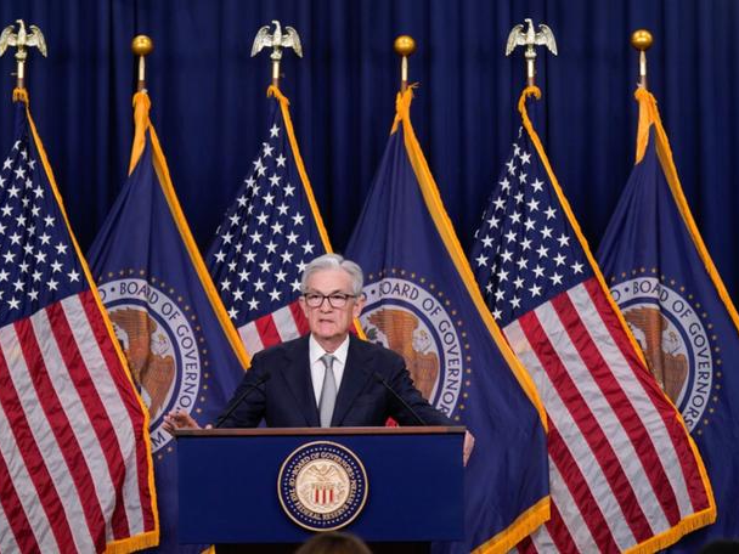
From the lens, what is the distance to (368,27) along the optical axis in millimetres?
15828

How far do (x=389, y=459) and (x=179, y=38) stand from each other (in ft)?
24.1

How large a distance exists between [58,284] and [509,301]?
2.24 meters

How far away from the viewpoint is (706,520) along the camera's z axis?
1397cm

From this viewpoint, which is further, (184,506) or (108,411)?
(108,411)

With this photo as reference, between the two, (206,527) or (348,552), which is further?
(206,527)

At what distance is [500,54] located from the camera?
15.9m

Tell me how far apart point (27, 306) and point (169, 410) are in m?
0.86

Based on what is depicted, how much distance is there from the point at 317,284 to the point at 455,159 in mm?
5647

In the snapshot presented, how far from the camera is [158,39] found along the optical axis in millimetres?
15770

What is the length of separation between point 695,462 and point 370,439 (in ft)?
18.1

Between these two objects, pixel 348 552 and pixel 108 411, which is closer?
pixel 348 552

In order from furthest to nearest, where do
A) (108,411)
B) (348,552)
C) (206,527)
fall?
(108,411), (206,527), (348,552)

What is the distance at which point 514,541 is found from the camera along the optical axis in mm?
13830

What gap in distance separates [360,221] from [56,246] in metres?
1.52

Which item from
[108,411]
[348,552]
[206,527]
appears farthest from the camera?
[108,411]

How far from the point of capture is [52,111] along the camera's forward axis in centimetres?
1553

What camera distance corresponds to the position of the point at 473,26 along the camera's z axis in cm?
1589

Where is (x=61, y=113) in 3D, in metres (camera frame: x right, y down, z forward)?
(-1.65, -0.87, 15.58)

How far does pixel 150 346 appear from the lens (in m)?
14.3

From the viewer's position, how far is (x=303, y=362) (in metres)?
10.1

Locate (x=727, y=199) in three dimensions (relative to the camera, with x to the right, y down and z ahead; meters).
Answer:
(1.93, -0.42, 15.71)

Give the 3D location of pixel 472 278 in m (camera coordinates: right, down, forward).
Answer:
(0.50, 0.01, 14.28)
